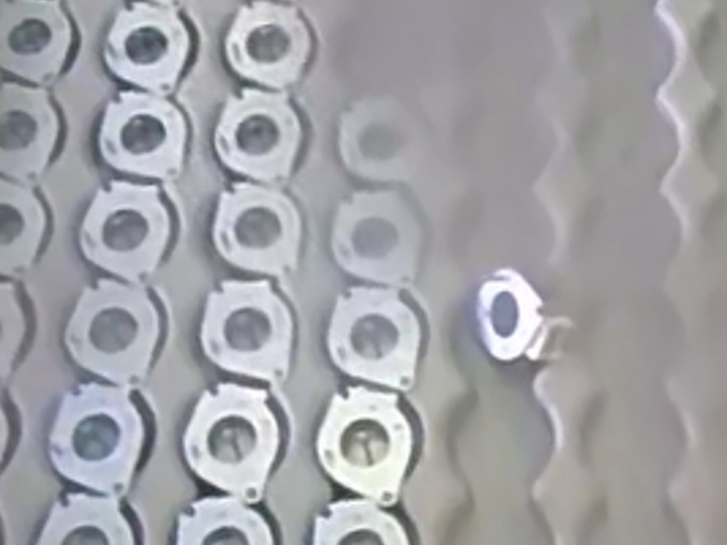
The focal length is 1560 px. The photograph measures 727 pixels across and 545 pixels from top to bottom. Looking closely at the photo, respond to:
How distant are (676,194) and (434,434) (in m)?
0.099

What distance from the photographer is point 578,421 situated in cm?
42.3

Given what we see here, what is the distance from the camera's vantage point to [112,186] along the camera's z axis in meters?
0.461

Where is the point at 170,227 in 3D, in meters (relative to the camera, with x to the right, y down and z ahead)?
(-0.055, -0.013, 0.458)

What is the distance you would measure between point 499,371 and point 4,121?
0.543ft

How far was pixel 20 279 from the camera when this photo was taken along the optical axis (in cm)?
45.6

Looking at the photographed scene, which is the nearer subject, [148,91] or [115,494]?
[115,494]

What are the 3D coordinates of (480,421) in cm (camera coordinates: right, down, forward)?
(3.2, 4.0, 42.8)

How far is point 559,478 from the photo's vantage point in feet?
1.375

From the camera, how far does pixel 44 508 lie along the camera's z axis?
431mm

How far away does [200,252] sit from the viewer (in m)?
0.454

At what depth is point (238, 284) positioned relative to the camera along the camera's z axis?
1.470ft

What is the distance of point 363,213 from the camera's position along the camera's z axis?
17.74 inches

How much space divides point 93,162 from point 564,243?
13.9 cm

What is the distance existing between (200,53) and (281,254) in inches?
2.85

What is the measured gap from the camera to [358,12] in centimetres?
47.9

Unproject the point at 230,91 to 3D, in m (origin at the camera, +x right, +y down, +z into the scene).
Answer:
(-0.039, -0.054, 0.468)

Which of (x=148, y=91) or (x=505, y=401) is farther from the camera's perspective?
(x=148, y=91)

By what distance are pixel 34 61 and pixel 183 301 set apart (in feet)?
0.306

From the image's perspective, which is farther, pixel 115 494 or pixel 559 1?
pixel 559 1

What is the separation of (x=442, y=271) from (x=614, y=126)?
0.070 metres
